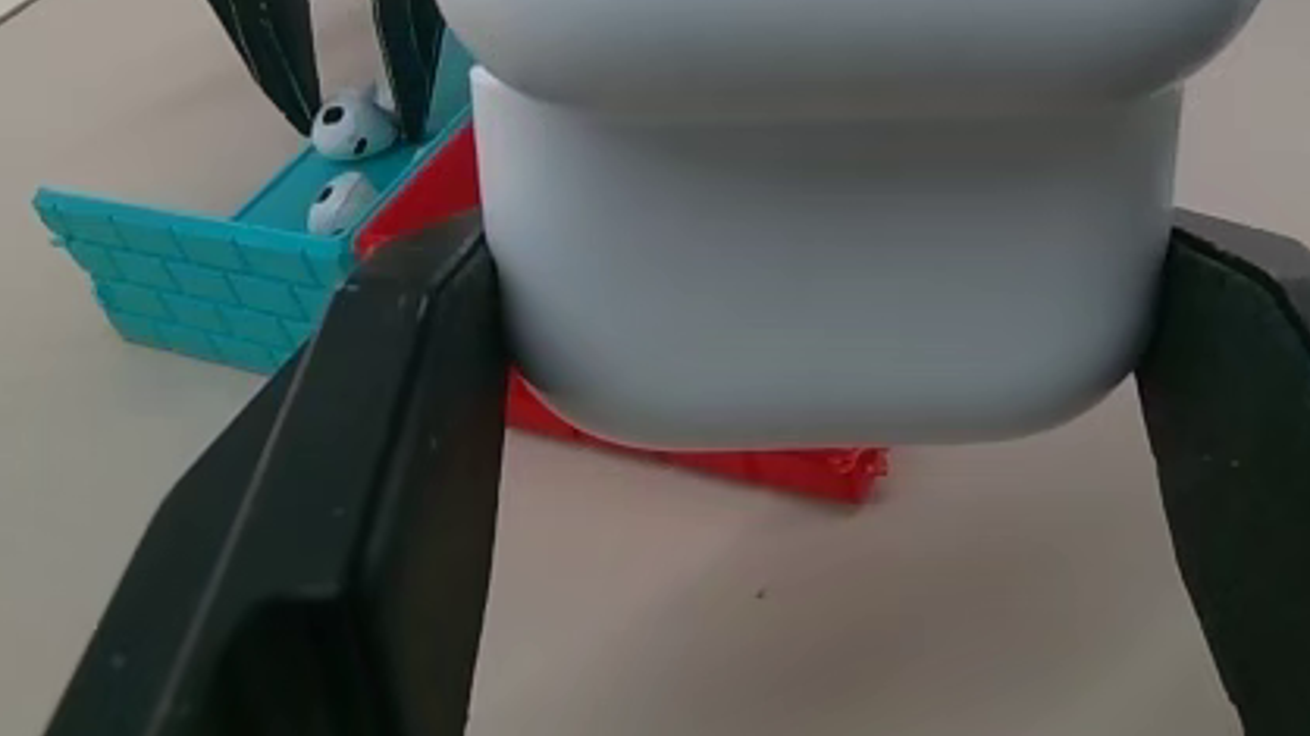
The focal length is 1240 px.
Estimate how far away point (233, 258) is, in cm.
19.0
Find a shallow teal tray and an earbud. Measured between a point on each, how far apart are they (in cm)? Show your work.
Shallow teal tray: at (230, 289), depth ≈ 19.6 cm
Earbud: at (355, 129), depth ≈ 23.9 cm
Difference across the image ≈ 2.9 cm
Depth difference = 23.9 − 19.6 = 4.3 cm
Straight-line distance = √(difference across the image² + depth difference²) = √(2.9² + 4.3²) = 5.2 cm
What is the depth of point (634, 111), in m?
0.074
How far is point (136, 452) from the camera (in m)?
0.195
